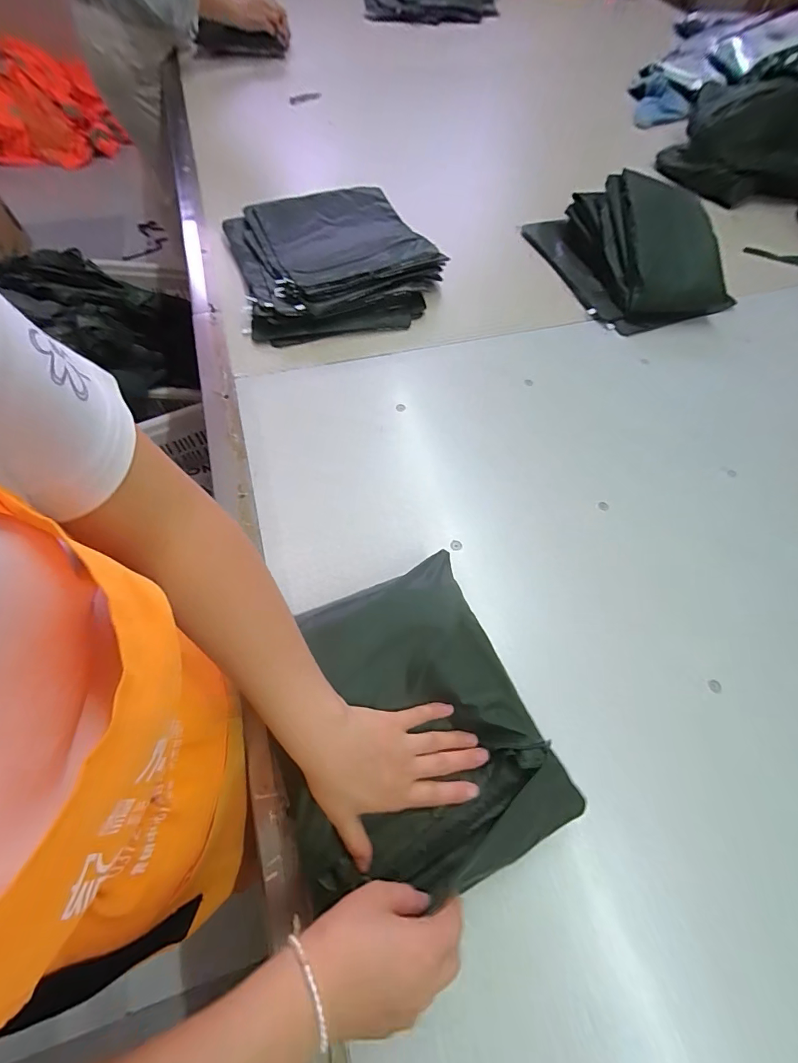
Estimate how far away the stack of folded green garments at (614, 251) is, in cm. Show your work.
Edges: (567, 288), (710, 217)
True size ≈ 30.1 cm
Size in pixels = √((710 - 567)² + (288 - 217)²) = 160 px
Focal length ≈ 410 px
Distance from the camera = focal length × true size / size in pixels = 410 × 30.1 / 160 = 77.1 cm
